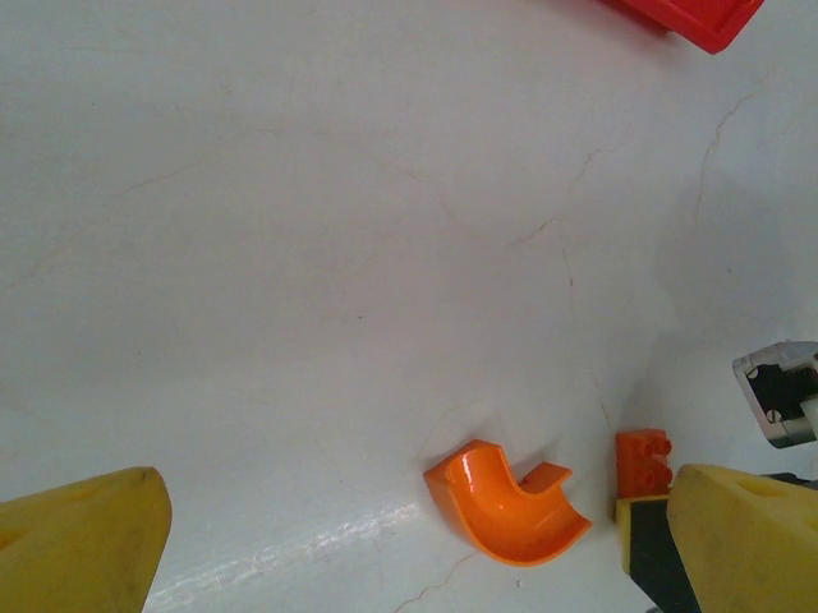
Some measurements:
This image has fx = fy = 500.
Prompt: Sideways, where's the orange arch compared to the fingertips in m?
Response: 0.040 meters to the right

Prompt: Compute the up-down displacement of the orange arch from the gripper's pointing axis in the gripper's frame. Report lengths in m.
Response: 0.103 meters down

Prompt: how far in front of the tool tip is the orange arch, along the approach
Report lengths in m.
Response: 0.093 meters

